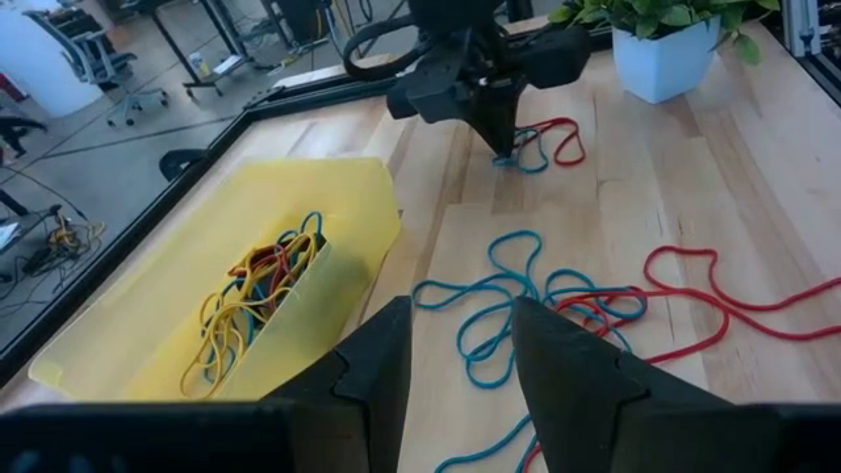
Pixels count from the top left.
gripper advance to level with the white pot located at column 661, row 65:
31.9 centimeters
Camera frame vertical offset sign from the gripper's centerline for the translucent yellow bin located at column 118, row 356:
Down
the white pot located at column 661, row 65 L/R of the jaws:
Right
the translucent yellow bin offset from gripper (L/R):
Left 26.4 centimeters
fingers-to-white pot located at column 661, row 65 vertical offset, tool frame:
Up 7.4 centimeters
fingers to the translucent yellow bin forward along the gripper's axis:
19.7 centimeters
